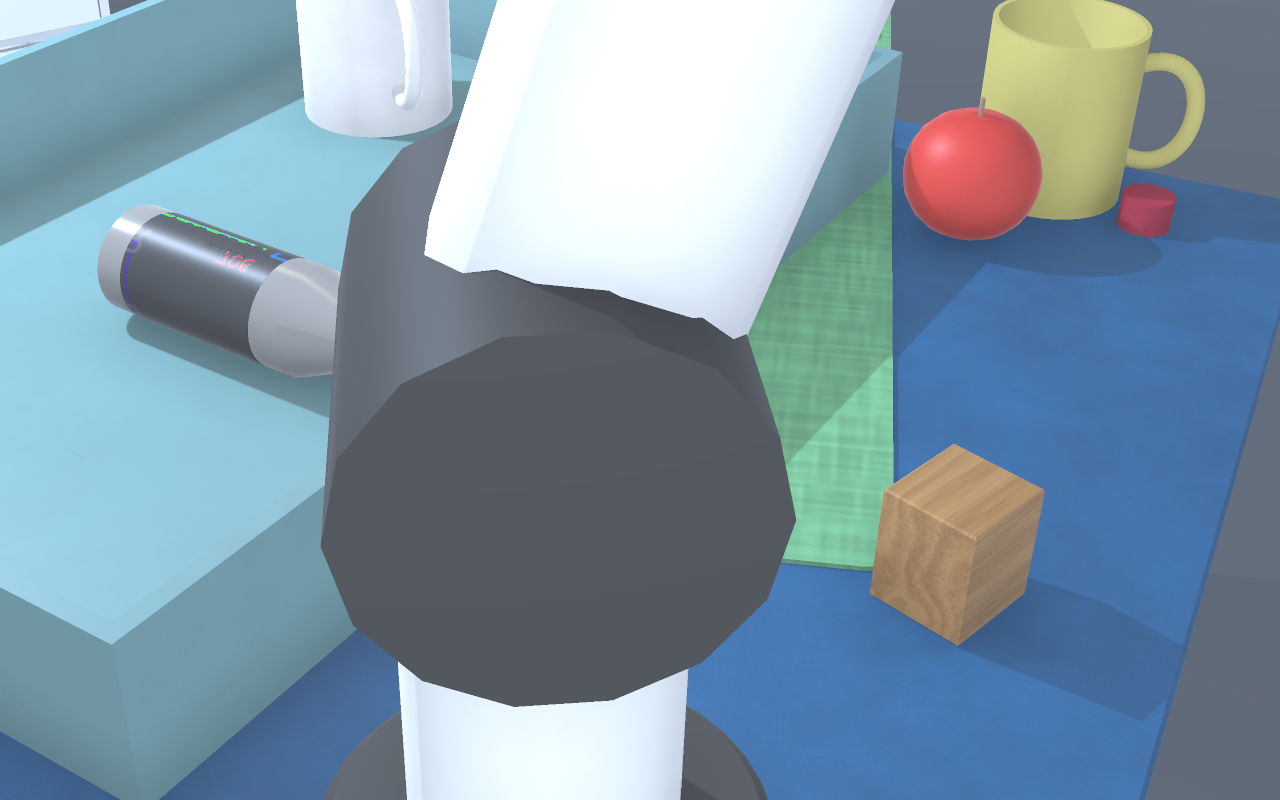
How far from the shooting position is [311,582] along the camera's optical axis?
61.0 cm

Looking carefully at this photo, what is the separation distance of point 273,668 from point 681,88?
33.3cm

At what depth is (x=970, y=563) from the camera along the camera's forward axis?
629mm

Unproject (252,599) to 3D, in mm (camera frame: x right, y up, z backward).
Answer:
(-134, -69, -582)

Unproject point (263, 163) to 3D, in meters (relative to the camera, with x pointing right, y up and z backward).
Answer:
(-0.218, 0.137, -0.977)

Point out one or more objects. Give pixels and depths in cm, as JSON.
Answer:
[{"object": "mug", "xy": [375, 65], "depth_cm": 98.6}, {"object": "block", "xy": [955, 542], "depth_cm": 63.1}]

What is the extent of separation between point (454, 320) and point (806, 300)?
1.679ft

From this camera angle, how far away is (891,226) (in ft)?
3.085

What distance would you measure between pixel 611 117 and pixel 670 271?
3.9cm

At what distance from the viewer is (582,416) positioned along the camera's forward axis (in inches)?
14.68

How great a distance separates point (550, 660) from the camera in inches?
16.20

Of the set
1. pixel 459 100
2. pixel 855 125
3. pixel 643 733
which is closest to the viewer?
pixel 643 733

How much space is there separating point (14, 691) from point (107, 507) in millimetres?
137

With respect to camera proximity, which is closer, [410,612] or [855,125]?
[410,612]

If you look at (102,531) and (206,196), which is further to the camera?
(206,196)

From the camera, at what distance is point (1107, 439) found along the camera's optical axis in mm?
774

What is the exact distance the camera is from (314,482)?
1.967ft

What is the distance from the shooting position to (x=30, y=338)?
0.810 m
